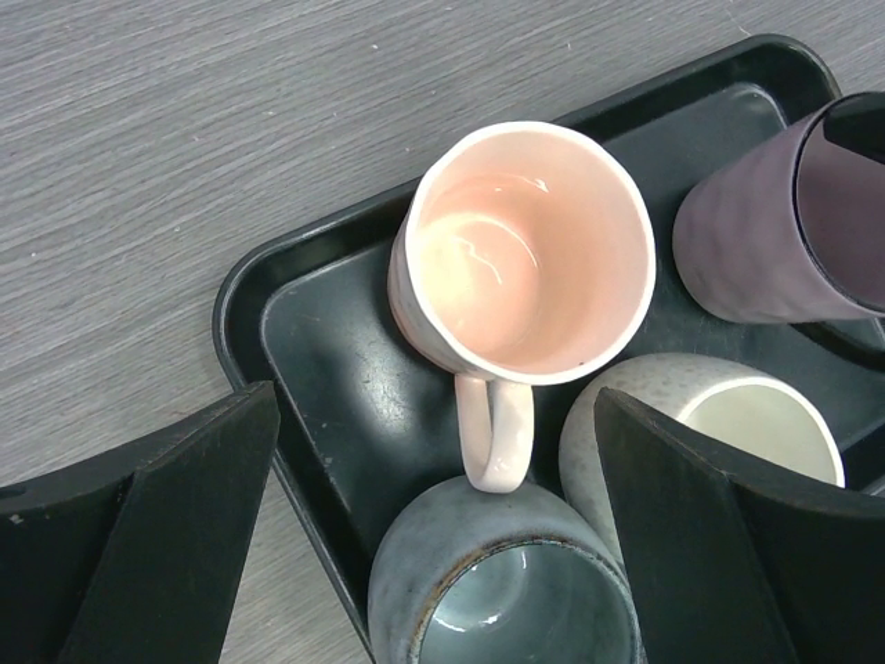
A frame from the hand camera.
my fingertips and the grey-green cup at x=487, y=577: how far apart?
(A) 13.4 cm
(B) 5.1 cm
(C) 8.2 cm
(D) 21.8 cm
A
